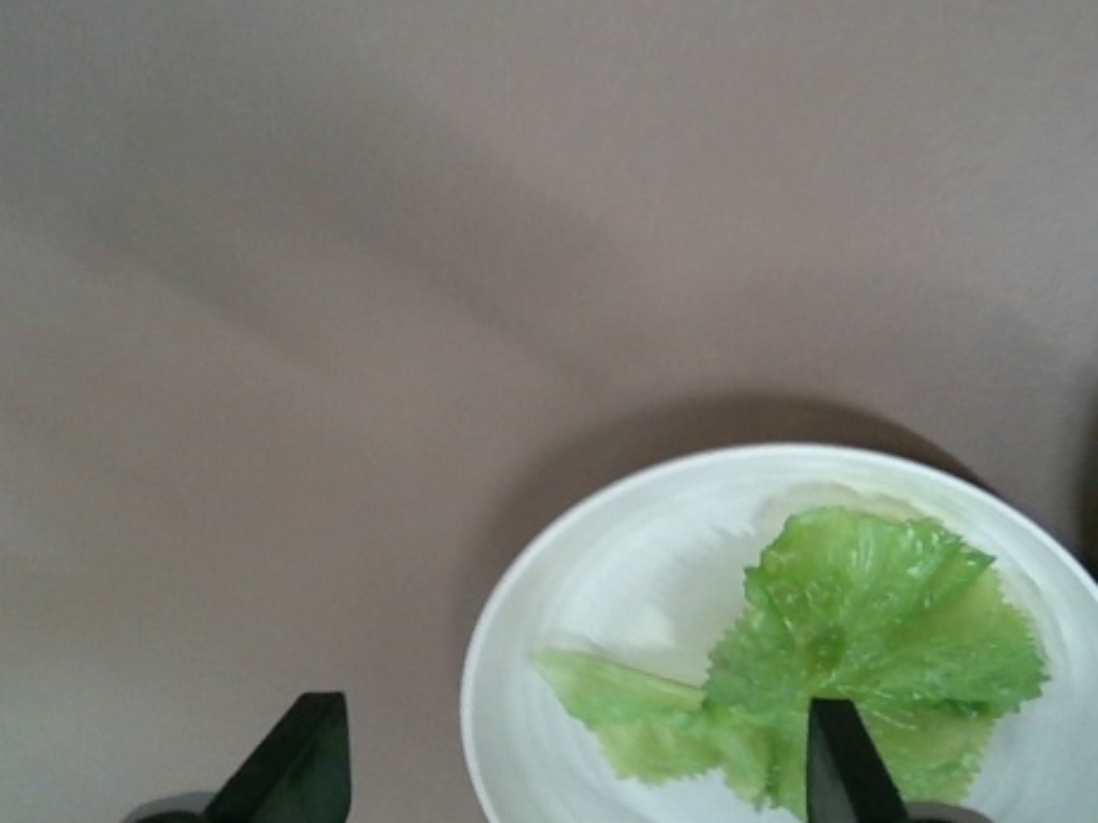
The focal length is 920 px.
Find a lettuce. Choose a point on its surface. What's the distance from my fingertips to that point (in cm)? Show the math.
Where the fingertips would meet: pixel (575, 761), depth: about 16.4 cm
Lettuce: pixel (864, 629), depth: about 29.2 cm
Forward = object depth - fingertip depth = 29.2 - 16.4 = 12.8 cm
Right of the fingertips: about 8.4 cm
Down from the fingertips: about 0.7 cm
Straight-line distance = sqrt(forward^2 + right^2 + down^2) = sqrt(12.8^2 + 8.4^2 + 0.7^2) = 15.3 cm
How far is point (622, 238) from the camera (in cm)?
28.8
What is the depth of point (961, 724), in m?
0.308
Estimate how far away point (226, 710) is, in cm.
37.4
